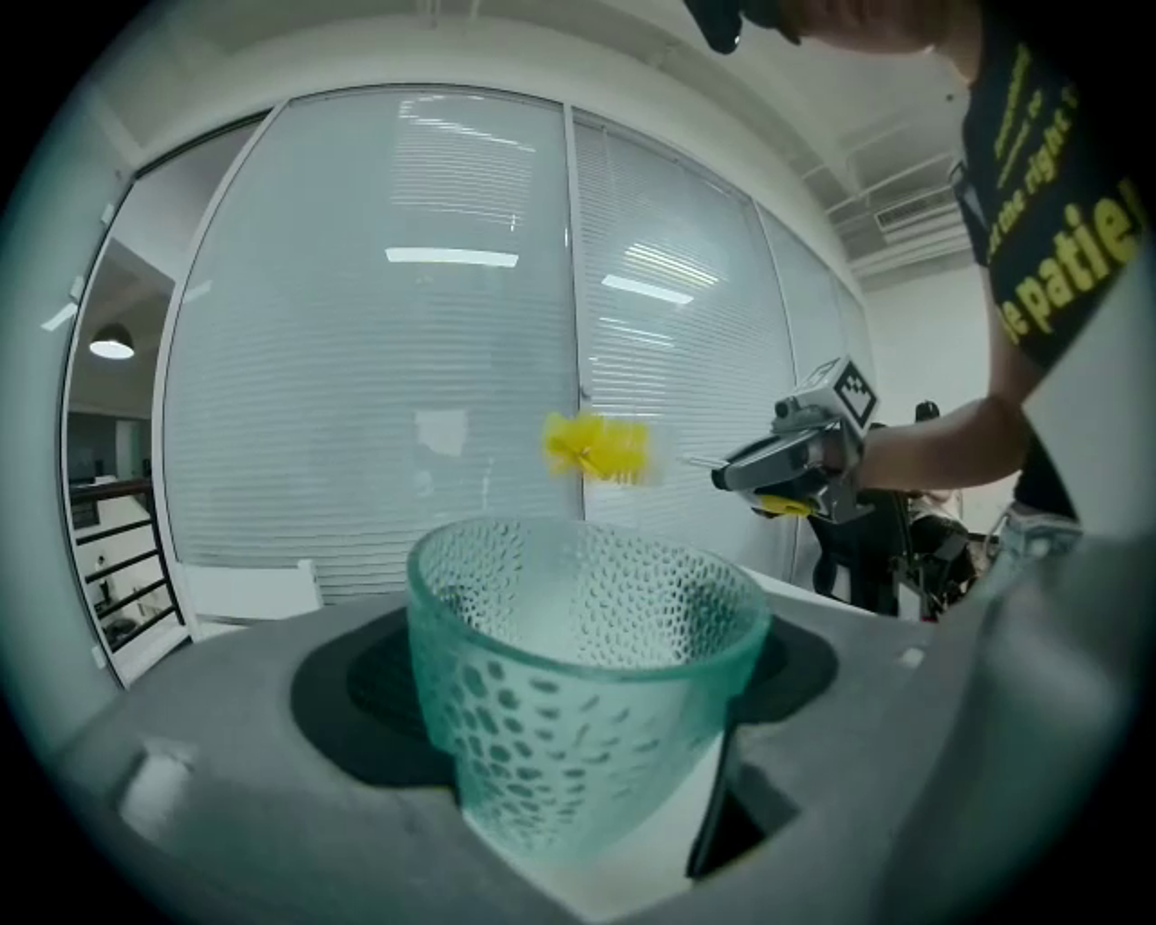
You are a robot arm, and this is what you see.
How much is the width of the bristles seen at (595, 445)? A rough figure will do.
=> 6 cm
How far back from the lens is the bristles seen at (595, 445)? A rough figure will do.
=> 23 cm
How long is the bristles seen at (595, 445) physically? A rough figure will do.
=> 9 cm
